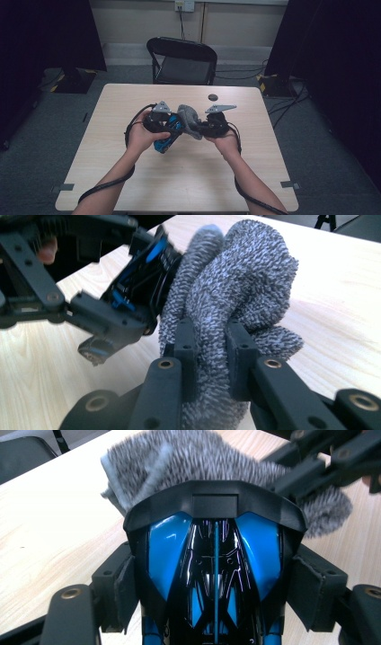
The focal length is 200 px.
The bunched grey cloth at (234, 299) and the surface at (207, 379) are 4 cm apart.
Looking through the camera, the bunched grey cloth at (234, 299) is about 9 cm away.
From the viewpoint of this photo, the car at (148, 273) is 12 cm away.
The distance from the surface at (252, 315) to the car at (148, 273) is 7 cm.
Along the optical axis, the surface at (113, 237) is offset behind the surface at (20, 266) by 5 cm.
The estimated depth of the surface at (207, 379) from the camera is 8 cm.
